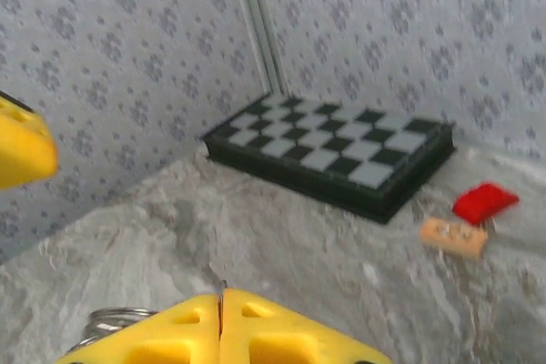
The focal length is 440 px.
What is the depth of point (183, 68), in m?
0.83
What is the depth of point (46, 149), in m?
0.20
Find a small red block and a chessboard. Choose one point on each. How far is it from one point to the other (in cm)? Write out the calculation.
Small red block: at (485, 200), depth: about 46.9 cm
Chessboard: at (360, 159), depth: about 56.5 cm
Gap in the image plane: about 11.4 cm
Depth gap = 56.5 - 46.9 = 9.6 cm
Straight-line distance = sqrt(gap in the image plane^2 + depth gap^2) = sqrt(11.4^2 + 9.6^2) = 14.9 cm
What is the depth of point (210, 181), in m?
0.71
